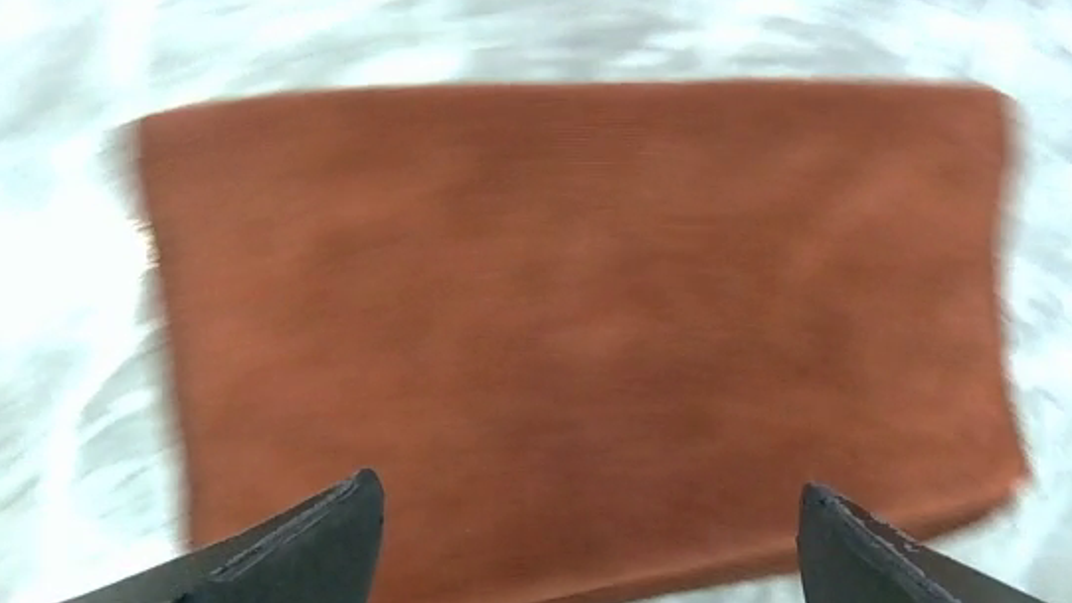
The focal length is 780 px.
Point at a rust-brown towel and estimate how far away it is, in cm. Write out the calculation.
Position in the image: (602, 317)
Opposite edges: (175, 378), (1000, 328)
Apparent size = √((1000 − 175)² + (378 − 328)²) = 827 px
Real size ≈ 30.1 cm
Distance from the camera = focal length × real size ÷ apparent size = 780 × 30.1 ÷ 827 = 28.4 cm
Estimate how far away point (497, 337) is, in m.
0.254
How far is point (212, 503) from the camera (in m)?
0.240
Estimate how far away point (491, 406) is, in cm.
25.6
